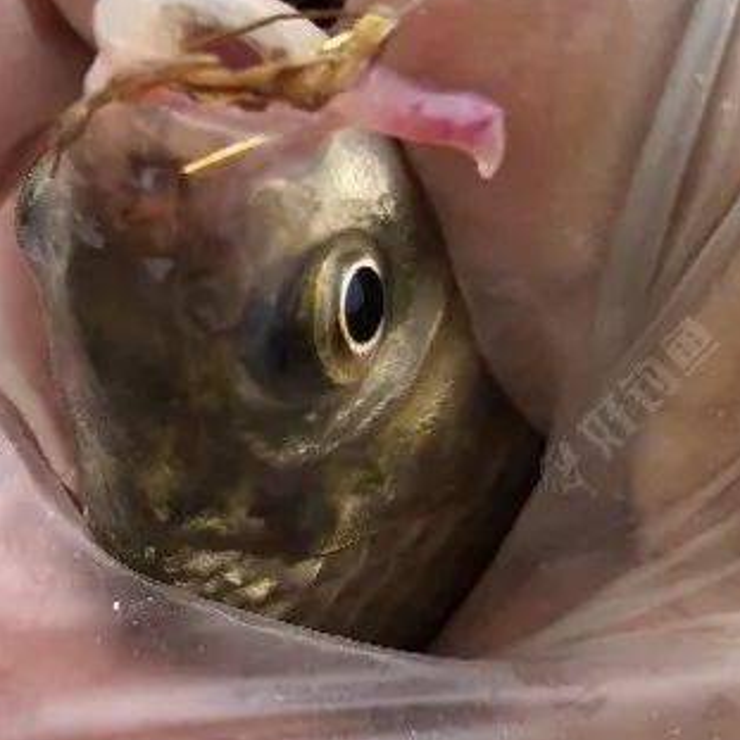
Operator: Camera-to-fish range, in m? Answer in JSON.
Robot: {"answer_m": 0.202}
